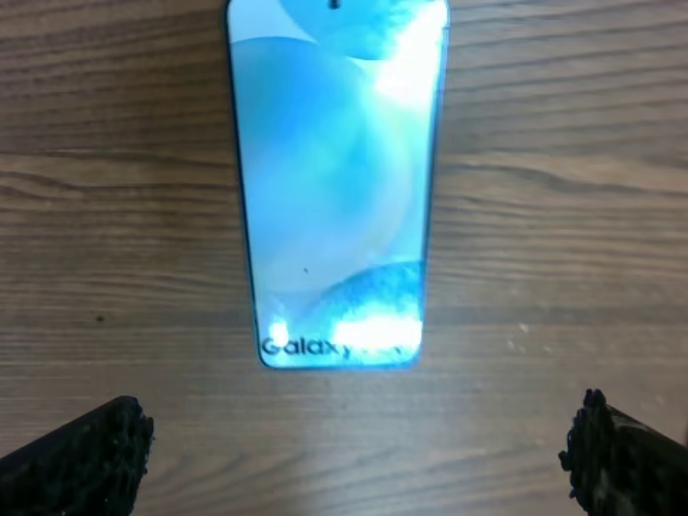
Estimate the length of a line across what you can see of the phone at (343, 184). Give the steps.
True span ~ 7.4 cm
Edge pixels: (241, 184), (430, 184)
Span in pixels = 430 - 241 = 189 px
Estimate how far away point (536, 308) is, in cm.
22.2
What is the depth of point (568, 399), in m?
0.249
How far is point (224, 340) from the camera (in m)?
0.221
